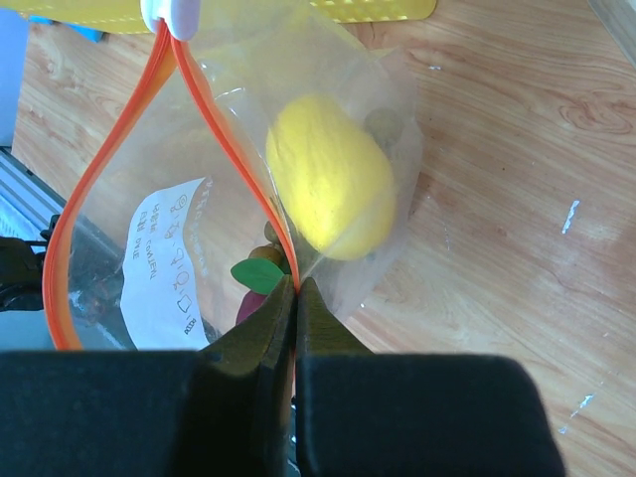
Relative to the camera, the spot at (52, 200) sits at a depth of 58.6 cm.
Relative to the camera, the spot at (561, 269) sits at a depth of 29.0 cm.
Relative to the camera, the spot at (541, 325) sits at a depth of 30.2 cm.
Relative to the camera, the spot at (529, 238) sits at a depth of 29.8 cm.
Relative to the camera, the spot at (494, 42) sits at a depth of 29.1 cm.
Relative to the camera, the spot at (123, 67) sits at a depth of 47.8 cm.
